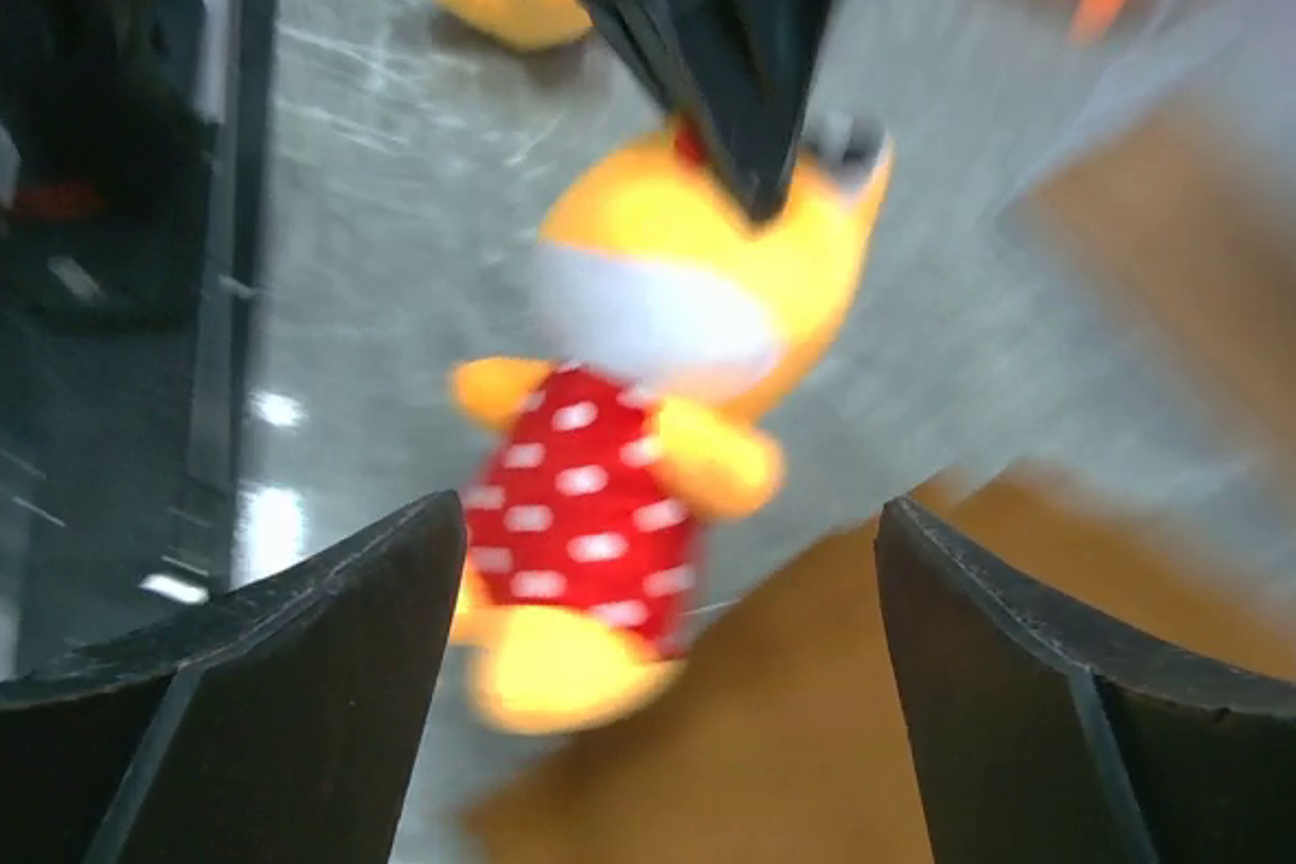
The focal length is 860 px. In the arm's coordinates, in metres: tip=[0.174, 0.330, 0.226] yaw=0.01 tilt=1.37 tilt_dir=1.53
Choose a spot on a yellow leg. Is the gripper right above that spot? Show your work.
Yellow leg: pixel (553, 674)
Spot straight below the gripper: (600, 639)
Offset right in the picture ~ -0.011 m
Offset up in the picture ~ -0.009 m
Picture right, in the arm's axes = (cos(yaw), sin(yaw)) = (cos(0.01), sin(0.01)) = (1.000, 0.010)
Picture up, in the arm's axes = (-sin(yaw), cos(yaw)) = (-0.010, 1.000)
Move = offset right * picture right + offset up * picture up = -0.011 * (1.000, 0.010) + (-0.009) * (-0.010, 1.000) = (-0.011, -0.009) m
Goal = tip + move = (0.174, 0.330) + (-0.011, -0.009) = (0.163, 0.321) m
Length of the move = sqrt((-0.011)**2 + (-0.009)**2) = 0.014 m
Lined up (within 0.02 m)? 0.014 < 0.02, so yes
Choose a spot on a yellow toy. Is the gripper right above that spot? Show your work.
Yellow toy: pixel (689, 312)
Spot straight below the gripper: (600, 639)
Offset right in the picture ~ 0.017 m
Offset up in the picture ~ 0.084 m
Picture right, in the arm's axes = (cos(yaw), sin(yaw)) = (cos(0.01), sin(0.01)) = (1.000, 0.010)
Picture up, in the arm's axes = (-sin(yaw), cos(yaw)) = (-0.010, 1.000)
Move = offset right * picture right + offset up * picture up = 0.017 * (1.000, 0.010) + 0.084 * (-0.010, 1.000) = (0.016, 0.084) m
Goal = tip + move = (0.174, 0.330) + (0.016, 0.084) = (0.190, 0.414) m
Length of the move = sqrt(0.016**2 + 0.084**2) = 0.086 m
Lined up (within 0.02 m)? 0.086 >= 0.02, so no
